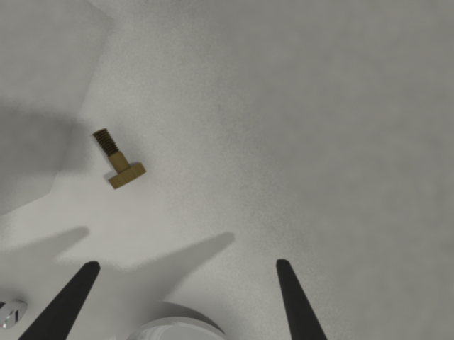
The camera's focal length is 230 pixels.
Q1. Which way is the point at (47, 117) from the fingertips, left or right, and how far?
(A) left: 3 inches (B) right: 3 inches
A1. (A) left: 3 inches

Q2. Would the tool's pointing direction hit within 1.4 inches of the bolt at pixel (118, 161)?
(A) No (B) Yes
A2. (A) No

Q3. Where's the point at (228, 175) relative to the claw, left or right?
(A) left (B) right
A3. (B) right

Q4. Starting from the current fingertip position, how should the arm move in the gripper frame to reach the point at (252, 74)?
(A) right: 1 inch; down: 3 inches; forward: 2 inches (B) left: 1 inch; down: 3 inches; forward: 2 inches (C) left: 1 inch; up: 3 inches; forward: 2 inches (D) right: 1 inch; up: 3 inches; forward: 2 inches
A4. (D) right: 1 inch; up: 3 inches; forward: 2 inches

Q5. Depth reading at the bolt at pixel (118, 161)?
(A) 2 inches (B) 5 inches
A5. (B) 5 inches

Q6. Robot self-check: advance 0.9 inches in gripper direction; still short of the point at (47, 117)?
(A) Yes (B) No
A6. (A) Yes

Q7. Up or down from the gripper's aim in the wrist cam: how far to the point at (47, 117)?
(A) up: 2 inches (B) down: 2 inches
A7. (A) up: 2 inches

